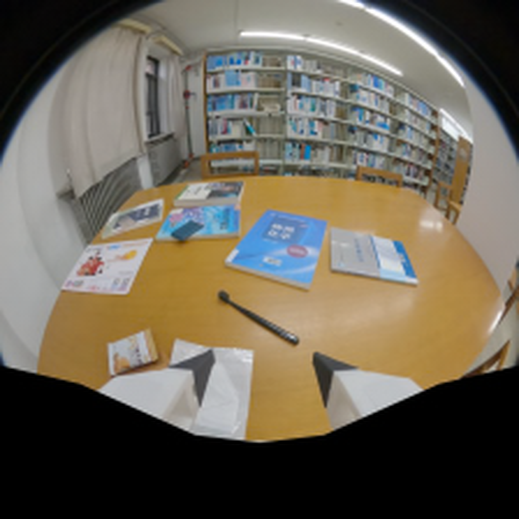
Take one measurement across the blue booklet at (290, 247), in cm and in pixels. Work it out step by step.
True size ≈ 19.5 cm
Endpoints: (247, 235), (318, 255)
Size in pixels = √((318 - 247)² + (255 - 235)²) = 74 px
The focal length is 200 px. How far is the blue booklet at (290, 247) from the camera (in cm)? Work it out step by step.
Depth = focal length × true size / size in pixels = 200 × 19.5 / 74 = 52.7 cm
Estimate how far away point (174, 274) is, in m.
0.450
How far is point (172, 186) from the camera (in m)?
0.903
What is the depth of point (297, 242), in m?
0.528
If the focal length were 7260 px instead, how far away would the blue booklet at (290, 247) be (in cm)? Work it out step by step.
Depth = focal length × true size / size in pixels = 7260 × 19.5 / 74 = 1913.1 cm
